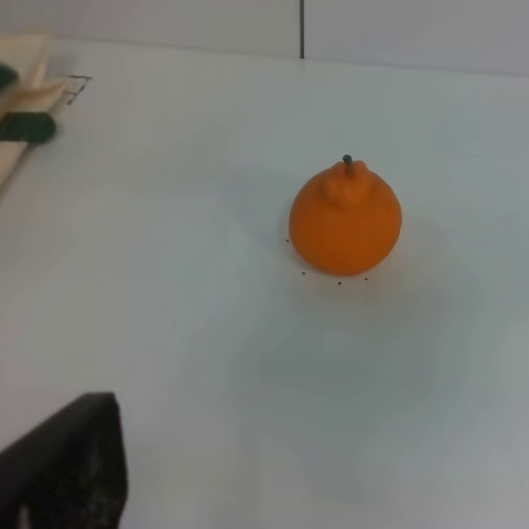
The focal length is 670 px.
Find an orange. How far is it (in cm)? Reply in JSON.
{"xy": [345, 220], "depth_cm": 45.6}
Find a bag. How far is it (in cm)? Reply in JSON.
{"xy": [18, 87], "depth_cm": 61.2}
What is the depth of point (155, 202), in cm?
55.7
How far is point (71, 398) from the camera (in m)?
0.43
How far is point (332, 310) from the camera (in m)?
0.48
